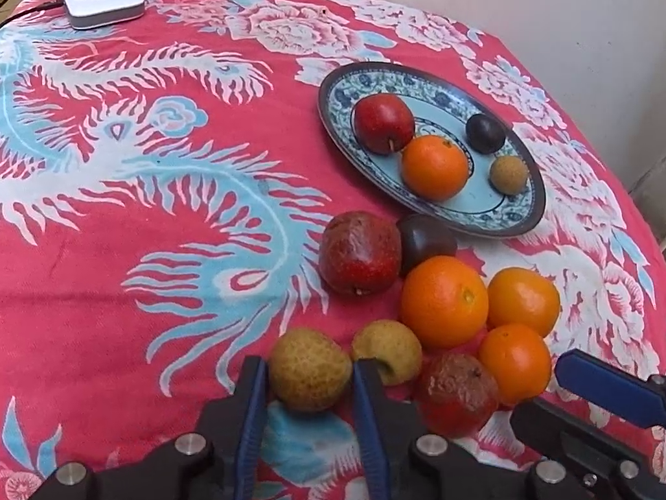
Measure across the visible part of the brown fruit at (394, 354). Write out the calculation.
Actual size ≈ 2.4 cm
Endpoints: (362, 328), (418, 375)
Apparent size = √((418 − 362)² + (375 − 328)²) = 73 px
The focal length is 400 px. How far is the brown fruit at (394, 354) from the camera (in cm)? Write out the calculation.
Depth = focal length × actual size ÷ apparent size = 400 × 2.4 ÷ 73 = 13.2 cm
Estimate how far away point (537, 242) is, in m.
0.203
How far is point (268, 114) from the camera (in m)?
0.203
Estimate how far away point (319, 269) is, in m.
0.155
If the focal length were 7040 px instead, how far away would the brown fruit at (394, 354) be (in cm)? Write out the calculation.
Depth = focal length × actual size ÷ apparent size = 7040 × 2.4 ÷ 73 = 231.5 cm
